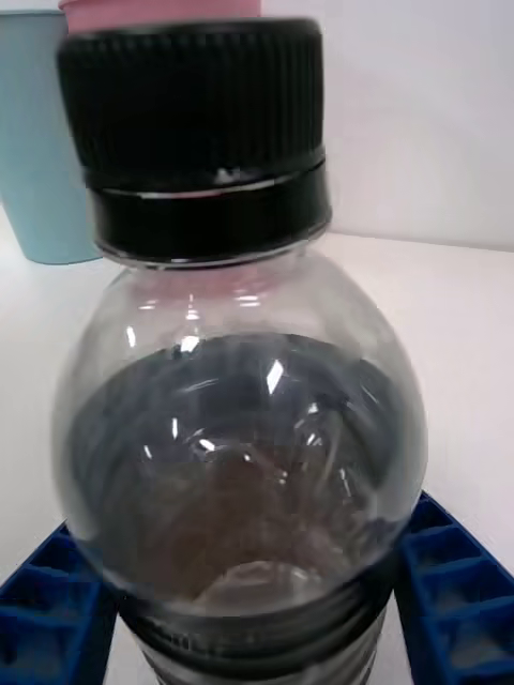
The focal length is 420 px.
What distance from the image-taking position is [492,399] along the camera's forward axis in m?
0.24

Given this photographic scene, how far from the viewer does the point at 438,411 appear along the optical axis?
24.0 centimetres

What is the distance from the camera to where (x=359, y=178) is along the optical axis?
0.44 metres

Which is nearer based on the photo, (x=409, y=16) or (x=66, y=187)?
(x=409, y=16)

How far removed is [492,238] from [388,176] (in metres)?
0.12

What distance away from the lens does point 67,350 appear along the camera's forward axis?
0.32 metres

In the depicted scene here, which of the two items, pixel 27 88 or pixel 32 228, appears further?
pixel 32 228

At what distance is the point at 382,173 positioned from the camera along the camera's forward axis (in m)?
0.43

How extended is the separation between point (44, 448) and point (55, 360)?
92mm

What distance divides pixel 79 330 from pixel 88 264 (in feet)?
0.45

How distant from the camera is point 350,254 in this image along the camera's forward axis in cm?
42.5

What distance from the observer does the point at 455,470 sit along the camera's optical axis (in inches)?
8.11

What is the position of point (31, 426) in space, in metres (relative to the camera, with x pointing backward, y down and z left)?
(-0.254, 0.049, 0.134)

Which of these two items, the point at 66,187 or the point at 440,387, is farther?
the point at 66,187

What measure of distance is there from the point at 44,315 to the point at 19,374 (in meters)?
0.09

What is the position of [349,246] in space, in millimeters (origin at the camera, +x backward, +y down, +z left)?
(-441, -104, -102)

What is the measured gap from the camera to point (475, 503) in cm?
19.0

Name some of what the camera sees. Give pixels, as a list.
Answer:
- bottle (246,428)
